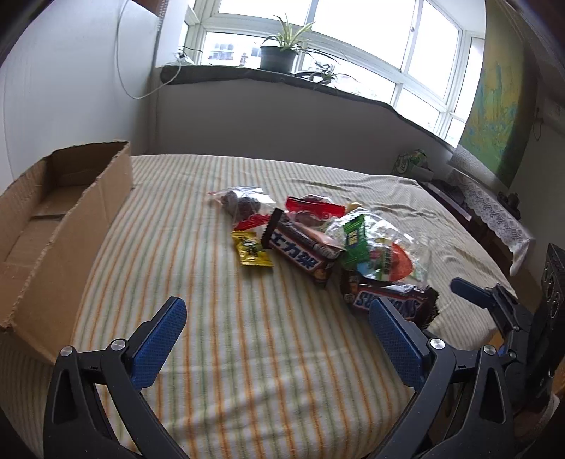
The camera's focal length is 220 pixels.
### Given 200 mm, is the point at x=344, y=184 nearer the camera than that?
no

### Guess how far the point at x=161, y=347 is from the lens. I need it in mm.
approximately 75 mm

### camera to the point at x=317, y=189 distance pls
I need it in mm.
approximately 322 mm

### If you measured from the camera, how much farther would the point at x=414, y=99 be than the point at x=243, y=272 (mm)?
approximately 1198 mm

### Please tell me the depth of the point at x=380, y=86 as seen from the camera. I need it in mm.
approximately 1301 mm

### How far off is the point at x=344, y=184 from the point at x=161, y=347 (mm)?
approximately 357 mm

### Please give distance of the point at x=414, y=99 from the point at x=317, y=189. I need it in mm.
approximately 1922 mm

